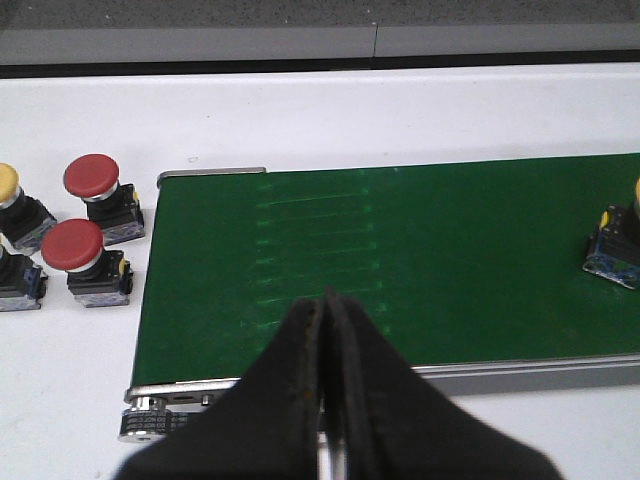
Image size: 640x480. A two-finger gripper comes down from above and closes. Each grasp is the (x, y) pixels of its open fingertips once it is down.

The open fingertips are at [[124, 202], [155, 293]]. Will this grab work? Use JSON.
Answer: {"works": false, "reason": "slips"}

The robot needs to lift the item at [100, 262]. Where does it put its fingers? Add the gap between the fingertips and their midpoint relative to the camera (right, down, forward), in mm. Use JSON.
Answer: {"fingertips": [[62, 311], [112, 222]], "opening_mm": 71, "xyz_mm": [-162, 32, 344]}

